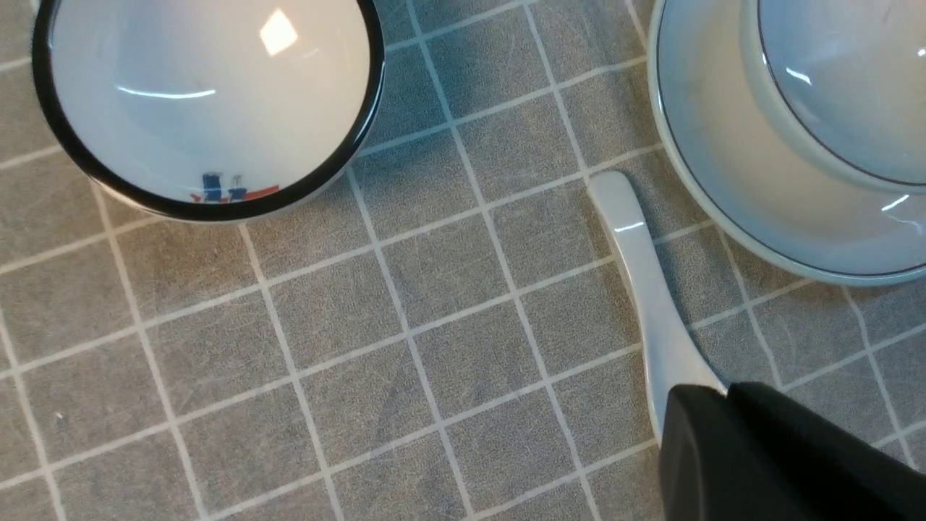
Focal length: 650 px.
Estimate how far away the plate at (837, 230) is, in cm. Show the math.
Actual size ≈ 15.0 cm
Edges: (650, 31), (891, 283)
Apparent size = √((891 − 650)² + (283 − 31)²) = 349 px
Distance = focal length × actual size / apparent size = 650 × 15.0 / 349 = 27.9 cm
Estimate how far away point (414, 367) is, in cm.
26.9
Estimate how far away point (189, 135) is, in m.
0.238
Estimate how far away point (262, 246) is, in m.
0.267
